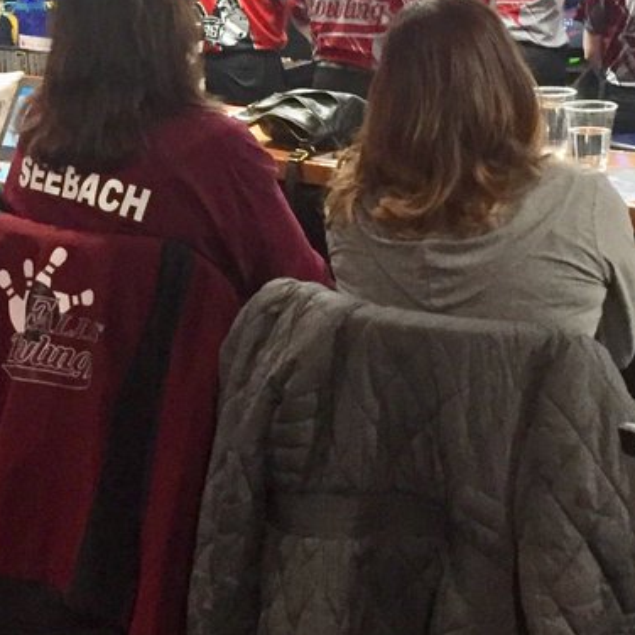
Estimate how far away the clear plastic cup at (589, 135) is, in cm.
269.1
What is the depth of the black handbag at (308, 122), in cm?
302.5
